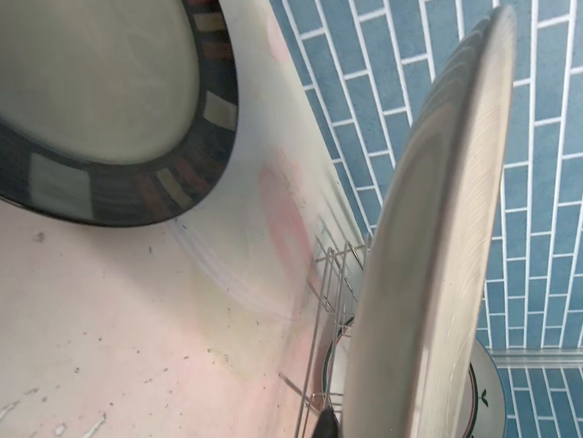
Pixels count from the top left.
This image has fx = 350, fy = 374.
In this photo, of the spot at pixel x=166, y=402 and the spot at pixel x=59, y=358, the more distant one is the spot at pixel x=166, y=402.
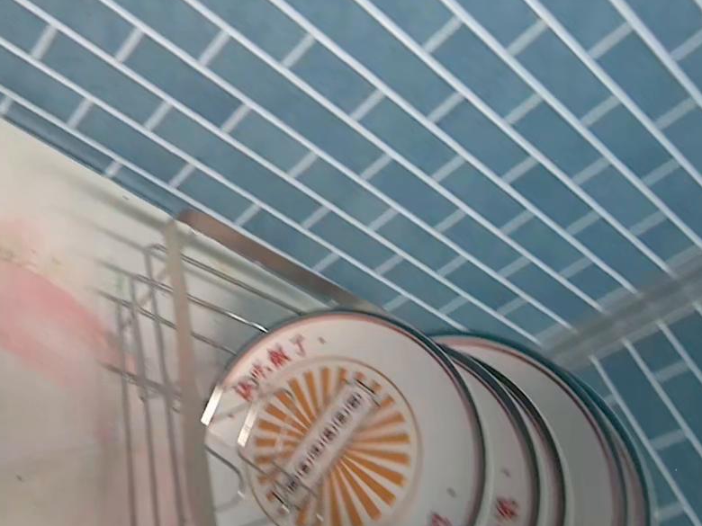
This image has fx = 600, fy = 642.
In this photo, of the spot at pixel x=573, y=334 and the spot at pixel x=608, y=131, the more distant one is the spot at pixel x=573, y=334.
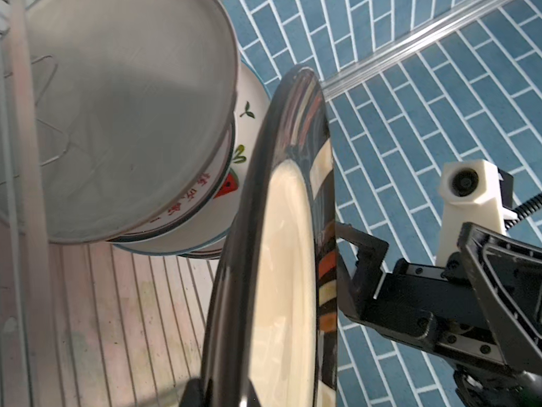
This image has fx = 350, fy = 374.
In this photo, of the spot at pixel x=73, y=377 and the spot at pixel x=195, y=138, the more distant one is the spot at pixel x=73, y=377.
